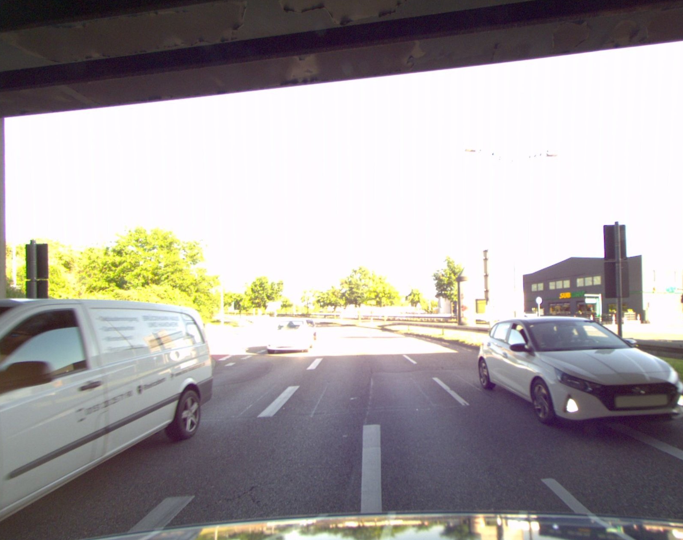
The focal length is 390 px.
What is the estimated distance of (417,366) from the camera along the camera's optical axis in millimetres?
12221

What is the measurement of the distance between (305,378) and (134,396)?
6.96 m

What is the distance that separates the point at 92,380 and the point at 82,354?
0.86 feet

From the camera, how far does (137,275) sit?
2183 inches

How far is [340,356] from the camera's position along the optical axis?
1691cm

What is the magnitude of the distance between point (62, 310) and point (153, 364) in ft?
45.6

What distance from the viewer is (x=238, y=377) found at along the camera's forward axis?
12.2 meters

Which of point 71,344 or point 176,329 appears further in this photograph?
point 176,329

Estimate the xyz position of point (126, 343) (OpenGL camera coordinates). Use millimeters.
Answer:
(-2343, -840, -4547)

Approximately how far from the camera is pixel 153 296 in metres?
46.2

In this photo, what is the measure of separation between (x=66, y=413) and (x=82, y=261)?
63.8 m

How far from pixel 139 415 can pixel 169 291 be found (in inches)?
1867

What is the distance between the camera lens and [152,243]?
57405mm

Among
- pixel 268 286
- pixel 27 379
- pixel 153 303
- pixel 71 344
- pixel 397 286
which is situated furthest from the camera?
pixel 268 286

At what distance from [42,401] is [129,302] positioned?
151ft

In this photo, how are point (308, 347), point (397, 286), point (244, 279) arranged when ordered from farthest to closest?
1. point (244, 279)
2. point (397, 286)
3. point (308, 347)

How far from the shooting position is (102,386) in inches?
157

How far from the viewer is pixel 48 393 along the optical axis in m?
3.26

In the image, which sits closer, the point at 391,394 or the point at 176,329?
the point at 176,329

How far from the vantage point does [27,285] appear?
10649mm

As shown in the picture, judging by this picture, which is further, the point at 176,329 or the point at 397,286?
the point at 397,286

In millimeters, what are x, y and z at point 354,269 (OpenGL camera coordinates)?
(2139, -167, -62813)

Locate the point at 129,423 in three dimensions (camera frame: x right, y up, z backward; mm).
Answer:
(-2222, -1631, -4255)
